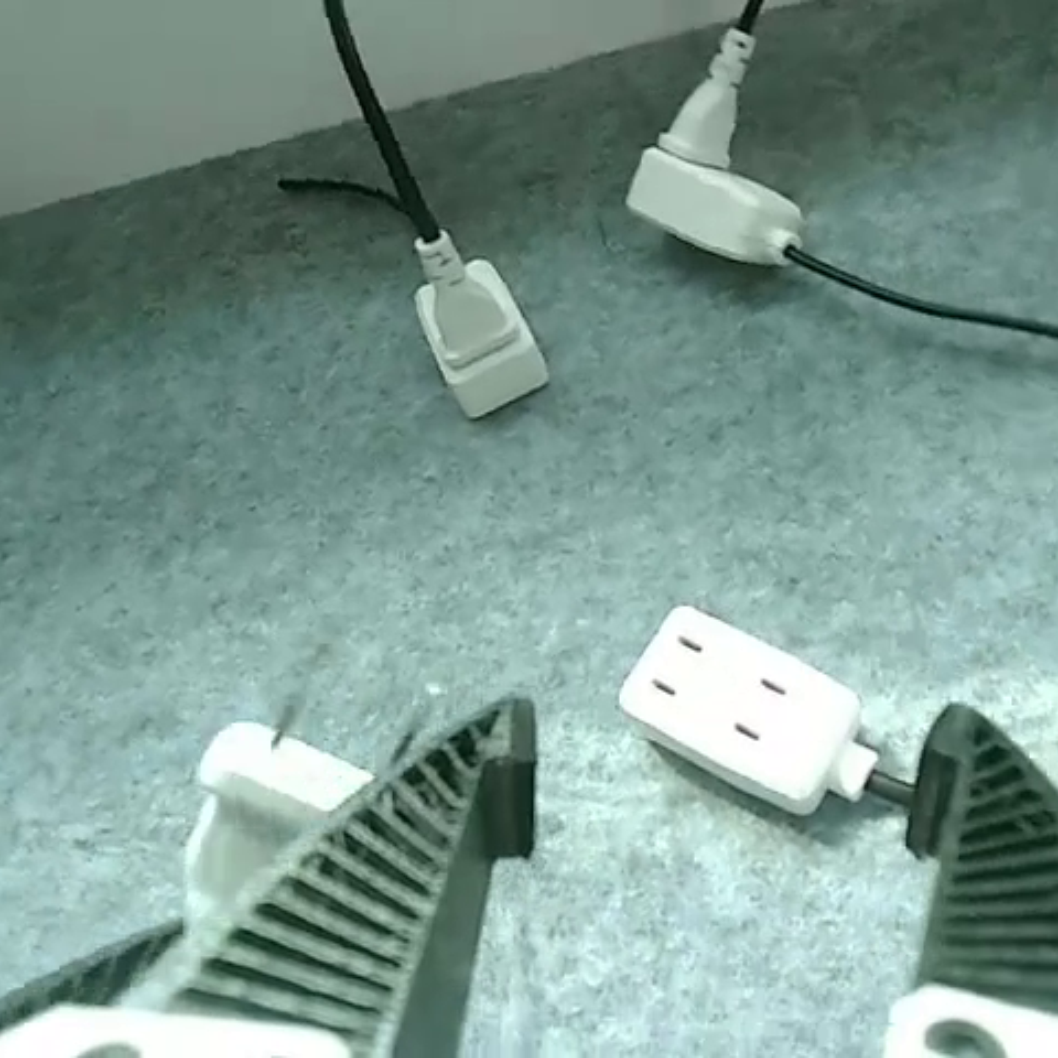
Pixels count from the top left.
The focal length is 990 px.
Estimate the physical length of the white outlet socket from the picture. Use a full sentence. The overall length of the white outlet socket works out to 5.6cm.
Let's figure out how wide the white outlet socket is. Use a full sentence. The white outlet socket measures 3.1cm across.
